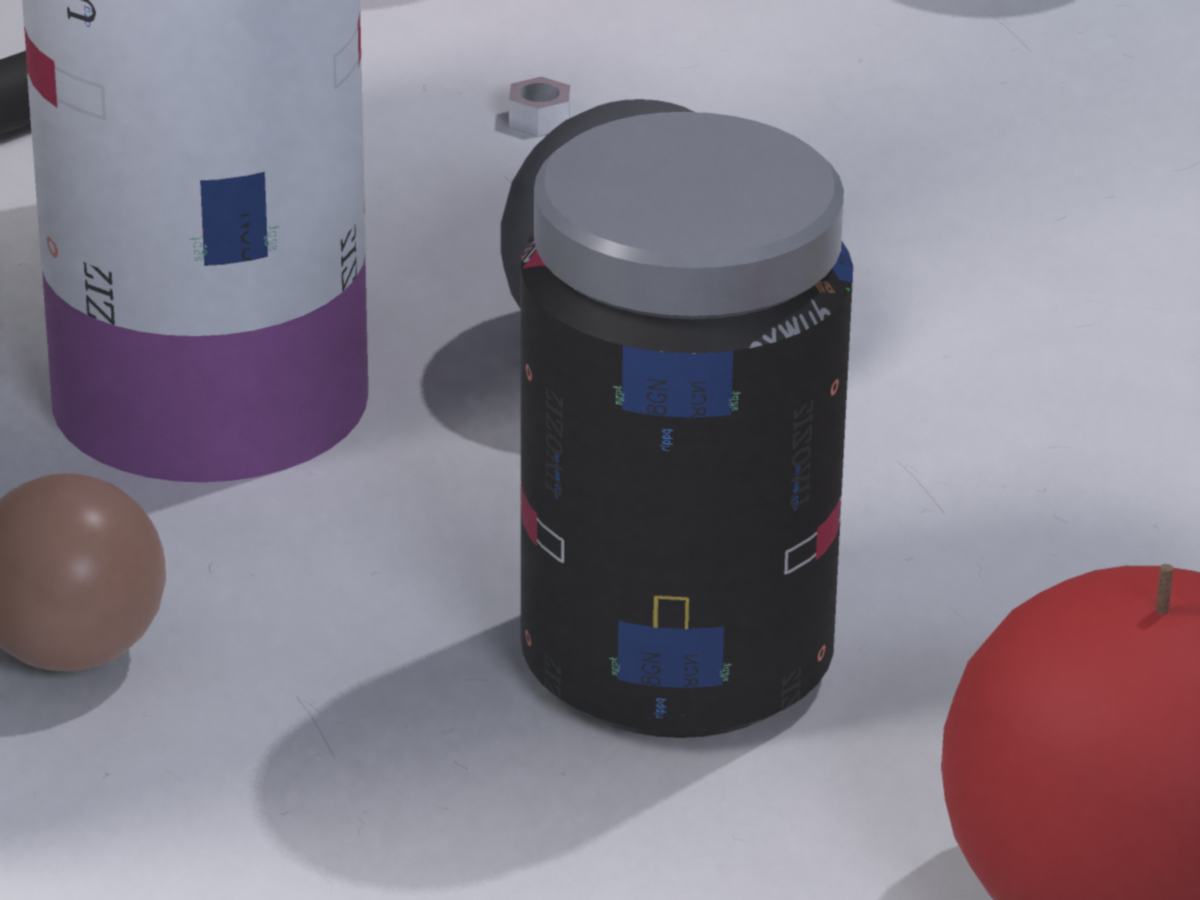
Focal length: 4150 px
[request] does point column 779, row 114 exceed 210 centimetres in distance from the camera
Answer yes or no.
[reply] no
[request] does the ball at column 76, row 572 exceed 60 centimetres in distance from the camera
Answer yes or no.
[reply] yes
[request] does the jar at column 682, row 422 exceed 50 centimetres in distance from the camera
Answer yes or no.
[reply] yes
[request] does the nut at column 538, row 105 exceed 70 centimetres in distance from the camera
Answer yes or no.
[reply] yes
